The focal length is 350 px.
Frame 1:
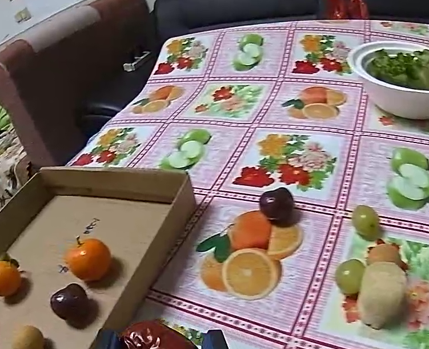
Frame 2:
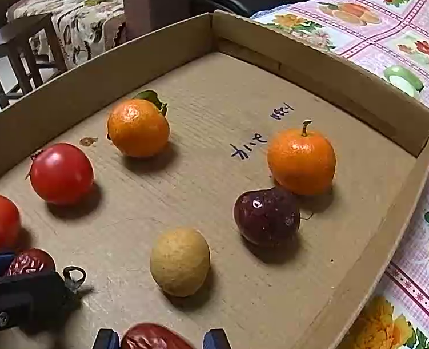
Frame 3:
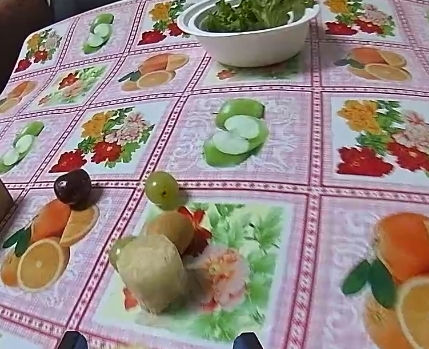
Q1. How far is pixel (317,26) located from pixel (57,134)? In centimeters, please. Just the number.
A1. 33.3

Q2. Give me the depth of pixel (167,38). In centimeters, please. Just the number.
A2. 45.2

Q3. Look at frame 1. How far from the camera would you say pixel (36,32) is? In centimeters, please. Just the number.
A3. 127.0

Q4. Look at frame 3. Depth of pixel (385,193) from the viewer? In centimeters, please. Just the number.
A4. 20.3

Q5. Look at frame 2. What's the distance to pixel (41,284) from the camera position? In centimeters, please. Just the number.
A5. 11.6

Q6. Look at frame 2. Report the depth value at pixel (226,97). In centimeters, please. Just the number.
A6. 24.9

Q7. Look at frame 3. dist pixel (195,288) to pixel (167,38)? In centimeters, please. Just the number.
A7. 37.0

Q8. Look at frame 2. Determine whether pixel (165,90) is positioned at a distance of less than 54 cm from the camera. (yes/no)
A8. yes

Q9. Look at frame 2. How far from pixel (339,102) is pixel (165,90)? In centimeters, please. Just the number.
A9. 12.9

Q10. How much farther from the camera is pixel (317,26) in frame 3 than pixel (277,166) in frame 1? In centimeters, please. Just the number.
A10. 5.4

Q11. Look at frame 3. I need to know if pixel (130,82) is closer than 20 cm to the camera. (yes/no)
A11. no

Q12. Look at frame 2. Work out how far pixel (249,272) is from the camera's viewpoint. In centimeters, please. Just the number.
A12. 15.2

